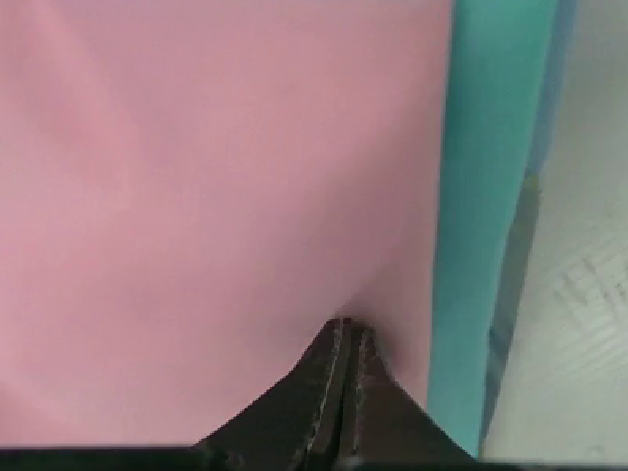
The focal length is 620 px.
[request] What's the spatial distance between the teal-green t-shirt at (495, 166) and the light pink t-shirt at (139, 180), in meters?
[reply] Looks like 0.09 meters.
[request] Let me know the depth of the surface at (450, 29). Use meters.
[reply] 0.13 meters.
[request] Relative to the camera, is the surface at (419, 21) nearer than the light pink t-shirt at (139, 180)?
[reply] yes
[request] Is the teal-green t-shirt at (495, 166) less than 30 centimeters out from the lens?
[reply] yes
